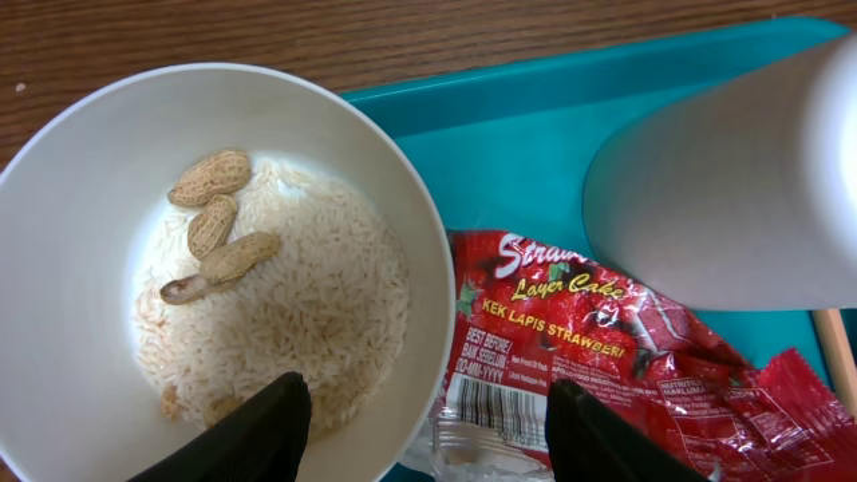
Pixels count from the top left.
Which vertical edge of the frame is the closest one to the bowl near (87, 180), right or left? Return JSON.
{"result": "left"}
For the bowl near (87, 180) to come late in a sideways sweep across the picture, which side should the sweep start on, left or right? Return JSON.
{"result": "right"}
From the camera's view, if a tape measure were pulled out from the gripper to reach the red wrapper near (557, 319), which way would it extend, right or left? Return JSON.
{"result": "right"}
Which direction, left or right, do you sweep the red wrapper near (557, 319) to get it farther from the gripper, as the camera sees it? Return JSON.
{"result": "right"}
